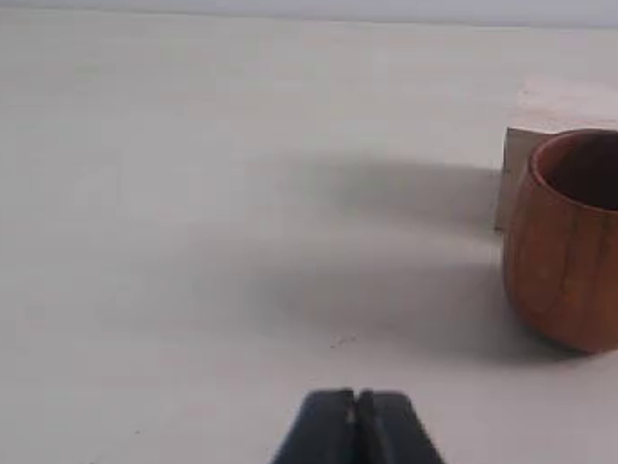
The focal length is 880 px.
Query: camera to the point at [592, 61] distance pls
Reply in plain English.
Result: From the viewpoint of this photo, the point at [592, 61] is 611 millimeters away.
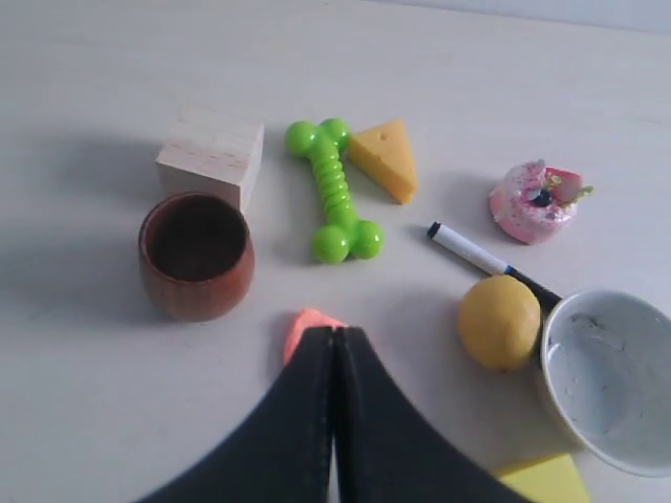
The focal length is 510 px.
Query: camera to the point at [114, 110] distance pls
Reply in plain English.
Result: From the viewpoint of this photo, the point at [114, 110] is 446 millimeters away.
